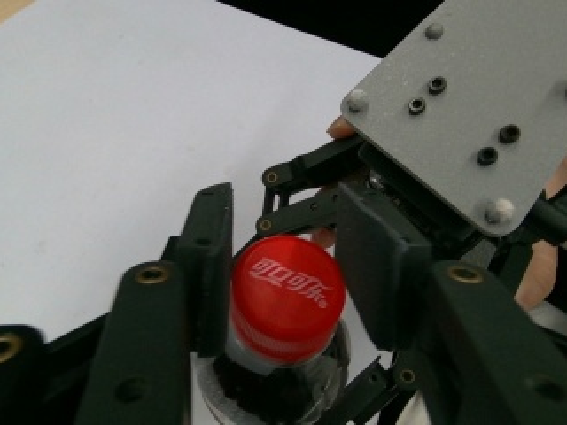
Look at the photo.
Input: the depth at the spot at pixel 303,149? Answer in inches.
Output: 15.1 inches.
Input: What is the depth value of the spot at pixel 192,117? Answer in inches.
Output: 14.8 inches.
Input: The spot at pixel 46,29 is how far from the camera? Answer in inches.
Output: 15.7 inches.
